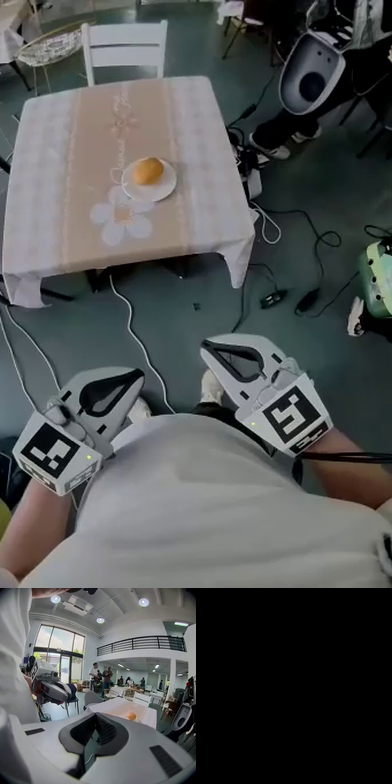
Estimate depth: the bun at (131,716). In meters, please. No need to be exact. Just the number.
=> 0.5
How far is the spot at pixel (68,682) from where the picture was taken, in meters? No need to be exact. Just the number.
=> 4.2
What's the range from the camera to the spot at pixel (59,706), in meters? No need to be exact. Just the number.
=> 1.8
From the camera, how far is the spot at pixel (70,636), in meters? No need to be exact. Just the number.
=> 3.3
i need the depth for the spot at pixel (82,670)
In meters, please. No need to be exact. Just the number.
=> 4.6
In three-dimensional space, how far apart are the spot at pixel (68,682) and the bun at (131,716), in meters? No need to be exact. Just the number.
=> 4.5
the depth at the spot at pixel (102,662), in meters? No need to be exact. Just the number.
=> 5.7
